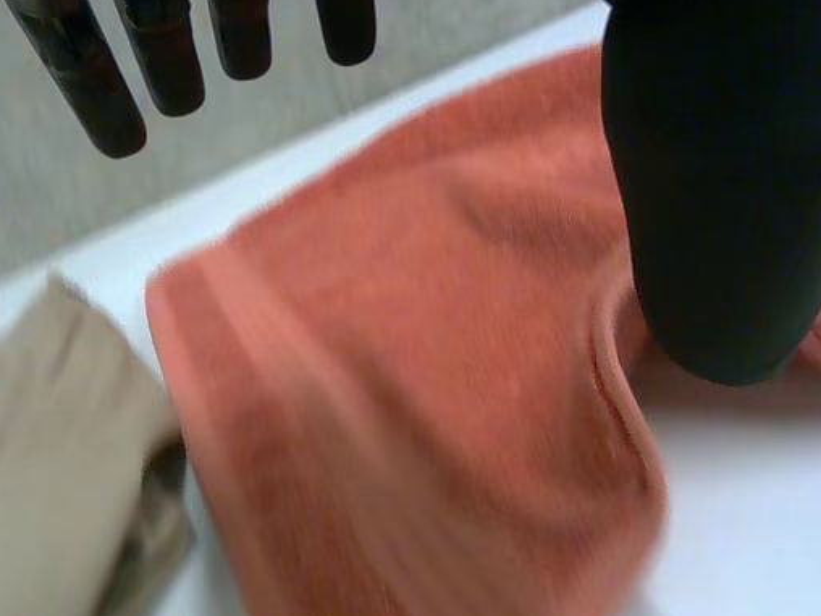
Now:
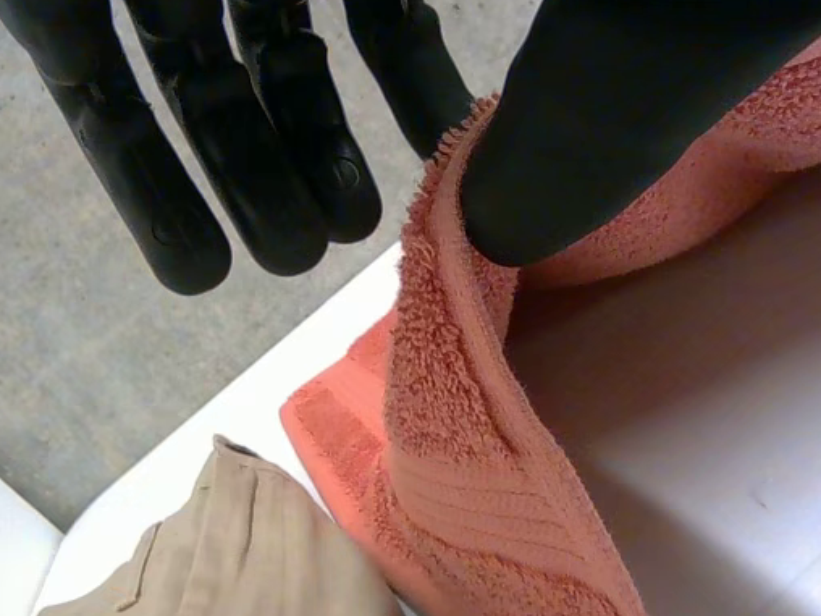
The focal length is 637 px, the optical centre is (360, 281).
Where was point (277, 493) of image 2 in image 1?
[97, 328]
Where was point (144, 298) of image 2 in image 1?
[3, 138]
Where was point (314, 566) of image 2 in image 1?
[115, 384]
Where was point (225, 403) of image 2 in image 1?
[67, 260]
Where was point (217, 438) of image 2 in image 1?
[51, 274]
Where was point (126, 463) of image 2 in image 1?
out of view
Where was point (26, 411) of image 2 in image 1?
out of view
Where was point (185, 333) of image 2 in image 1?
[39, 184]
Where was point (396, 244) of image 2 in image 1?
[268, 153]
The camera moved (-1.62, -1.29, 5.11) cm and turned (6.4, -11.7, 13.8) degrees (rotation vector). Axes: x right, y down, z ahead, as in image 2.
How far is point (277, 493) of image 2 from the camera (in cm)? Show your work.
Same point in image 1: (97, 328)
Lens distortion: small
With the camera's turn undone = (97, 328) rotated by (-6.4, 11.7, -13.8) degrees = (261, 439)
Parallax in y = 439 − 493 = -54 px
Pixels from centre = 439 − 281 = 158 px
Depth = (focal length × move down − pixels from centre × move ahead) / parallax = (637 × (-1.29) − 158 × 5.11) / (-54) = (-821.73 − 807.38) / (-54) = -1629.11 / (-54) = 30.2 cm
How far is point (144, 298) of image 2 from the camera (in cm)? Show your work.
Same point in image 1: (3, 138)
Lens distortion: small
With the camera's turn undone = (3, 138) rotated by (-6.4, 11.7, -13.8) degrees = (148, 285)
Parallax in y = 285 − 298 = -13 px
Pixels from centre = 285 − 281 = 4 px
Depth = (focal length × move down − pixels from centre × move ahead) / parallax = (637 × (-1.29) − 4 × 5.11) / (-13) = (-821.73 − 20.44) / (-13) = -842.17 / (-13) = 64.8 cm
